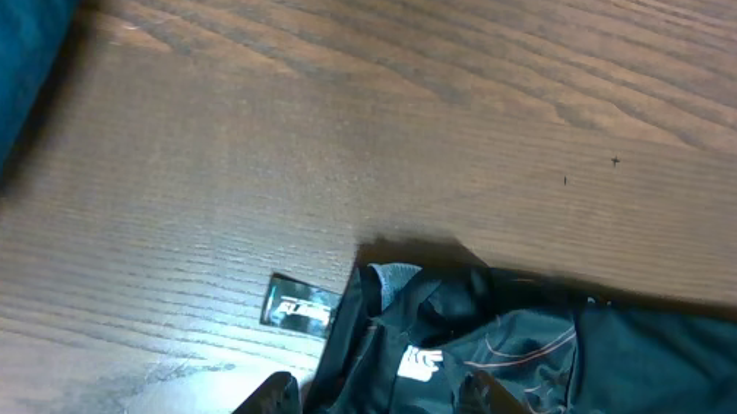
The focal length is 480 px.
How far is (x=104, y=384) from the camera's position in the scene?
0.935 ft

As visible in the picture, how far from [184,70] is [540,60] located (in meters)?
0.219

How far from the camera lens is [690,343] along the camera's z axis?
31.6cm

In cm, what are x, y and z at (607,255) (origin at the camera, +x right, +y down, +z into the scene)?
(16.3, 3.3, 31.8)

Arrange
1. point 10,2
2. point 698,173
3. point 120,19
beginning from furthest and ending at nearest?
point 698,173
point 120,19
point 10,2

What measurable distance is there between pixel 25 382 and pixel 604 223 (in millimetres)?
377

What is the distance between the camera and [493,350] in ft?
0.922

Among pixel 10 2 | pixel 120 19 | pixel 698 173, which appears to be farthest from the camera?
pixel 698 173

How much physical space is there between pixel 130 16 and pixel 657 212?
35.6 cm

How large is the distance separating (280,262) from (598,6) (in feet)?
0.862

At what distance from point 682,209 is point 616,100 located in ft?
0.298

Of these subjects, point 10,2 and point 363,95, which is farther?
point 363,95

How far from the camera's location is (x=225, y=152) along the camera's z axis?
287 millimetres

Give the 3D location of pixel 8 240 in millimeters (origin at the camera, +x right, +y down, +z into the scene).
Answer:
(-207, 20, 276)

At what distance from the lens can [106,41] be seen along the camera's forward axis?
0.909 ft

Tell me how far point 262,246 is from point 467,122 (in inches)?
5.90

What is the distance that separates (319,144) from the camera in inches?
11.53

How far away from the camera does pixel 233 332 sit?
0.292m

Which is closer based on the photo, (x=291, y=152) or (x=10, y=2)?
(x=10, y=2)

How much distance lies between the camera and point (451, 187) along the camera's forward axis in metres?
0.303

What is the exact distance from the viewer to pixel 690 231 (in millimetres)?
324

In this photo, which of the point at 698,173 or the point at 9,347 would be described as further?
the point at 698,173

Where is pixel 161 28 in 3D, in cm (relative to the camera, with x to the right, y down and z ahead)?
(-11.9, -10.3, 28.0)
